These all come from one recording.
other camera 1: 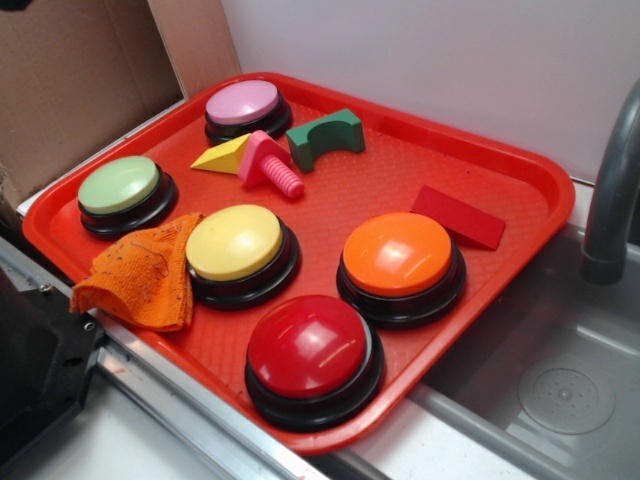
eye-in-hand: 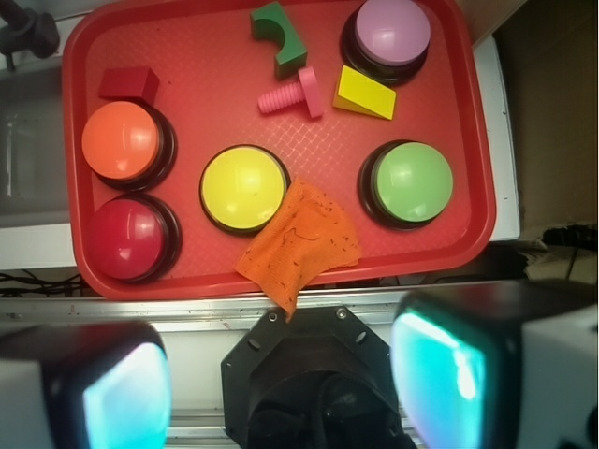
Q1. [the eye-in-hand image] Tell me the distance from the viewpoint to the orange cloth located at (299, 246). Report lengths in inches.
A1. Approximately 10.5 inches.

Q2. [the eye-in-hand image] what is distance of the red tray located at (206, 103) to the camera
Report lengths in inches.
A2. About 12.0 inches.

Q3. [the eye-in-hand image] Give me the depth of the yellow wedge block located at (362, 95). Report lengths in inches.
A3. I'd estimate 11.4 inches.

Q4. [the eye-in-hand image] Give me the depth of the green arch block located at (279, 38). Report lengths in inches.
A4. The depth is 11.8 inches.

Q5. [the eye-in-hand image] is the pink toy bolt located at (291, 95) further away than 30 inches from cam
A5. no

